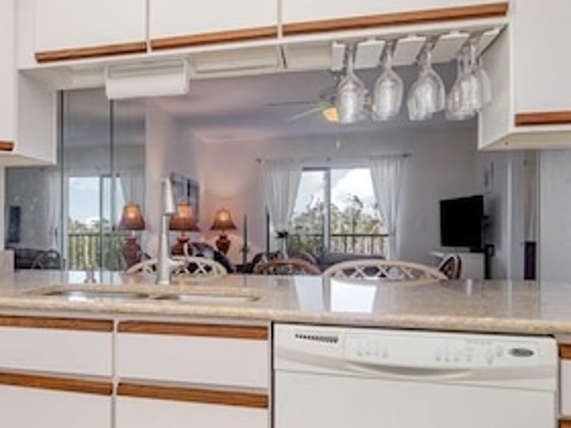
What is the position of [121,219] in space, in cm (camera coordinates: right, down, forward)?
(-155, 5, 525)

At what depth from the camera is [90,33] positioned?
193 centimetres

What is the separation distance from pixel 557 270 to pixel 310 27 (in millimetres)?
4479

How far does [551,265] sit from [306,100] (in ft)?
8.62

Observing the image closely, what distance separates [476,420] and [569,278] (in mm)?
4369

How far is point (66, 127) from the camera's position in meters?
5.22

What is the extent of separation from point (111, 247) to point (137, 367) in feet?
13.2

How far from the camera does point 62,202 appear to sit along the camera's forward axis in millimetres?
4597

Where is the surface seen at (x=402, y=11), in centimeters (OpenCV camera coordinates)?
(32, -60, 185)

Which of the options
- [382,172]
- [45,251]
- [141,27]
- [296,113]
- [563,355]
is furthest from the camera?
[382,172]

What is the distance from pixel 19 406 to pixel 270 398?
2.39 feet

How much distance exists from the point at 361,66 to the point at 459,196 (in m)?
6.49

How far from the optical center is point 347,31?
1.87 meters

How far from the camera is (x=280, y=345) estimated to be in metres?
1.50

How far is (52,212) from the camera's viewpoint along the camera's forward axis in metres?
4.24

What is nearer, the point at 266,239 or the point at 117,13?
the point at 117,13

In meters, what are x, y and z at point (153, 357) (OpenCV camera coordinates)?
(-0.36, 0.39, 1.52)

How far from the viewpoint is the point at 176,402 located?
4.97 feet

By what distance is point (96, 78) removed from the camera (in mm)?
2143

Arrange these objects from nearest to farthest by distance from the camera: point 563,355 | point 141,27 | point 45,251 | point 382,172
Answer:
point 563,355
point 141,27
point 45,251
point 382,172

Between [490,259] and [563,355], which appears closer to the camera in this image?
[563,355]

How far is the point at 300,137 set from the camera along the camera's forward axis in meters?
8.42

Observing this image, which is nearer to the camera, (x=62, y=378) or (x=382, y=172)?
(x=62, y=378)
